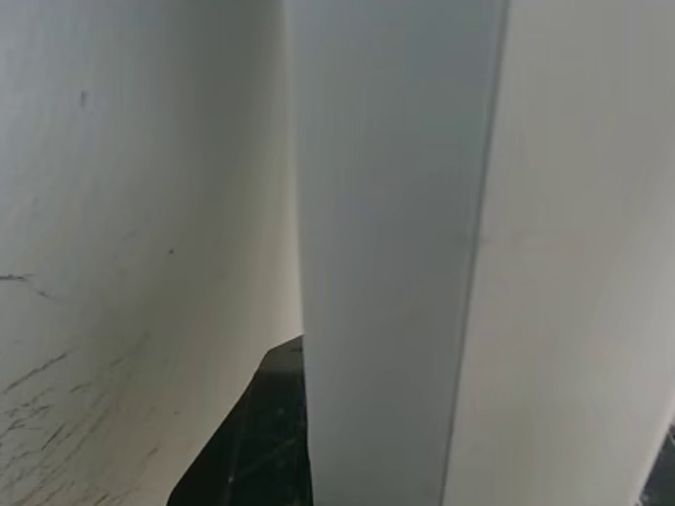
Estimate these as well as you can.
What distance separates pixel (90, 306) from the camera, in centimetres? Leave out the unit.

7.9

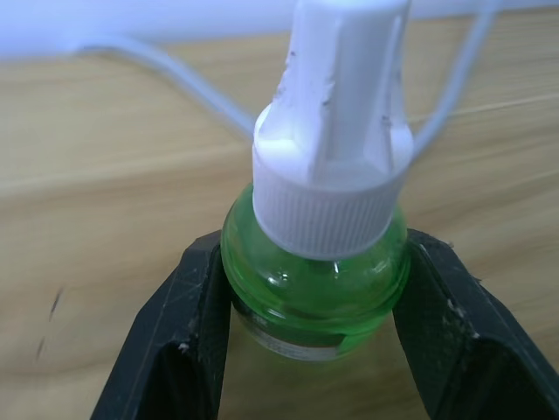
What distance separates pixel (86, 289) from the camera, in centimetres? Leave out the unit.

10.6

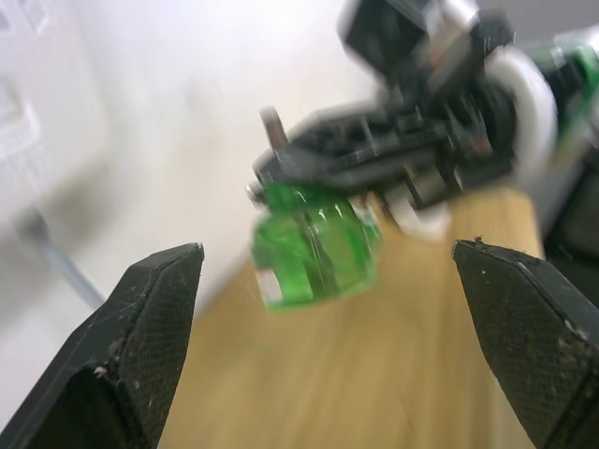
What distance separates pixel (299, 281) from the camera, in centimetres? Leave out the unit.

12.5

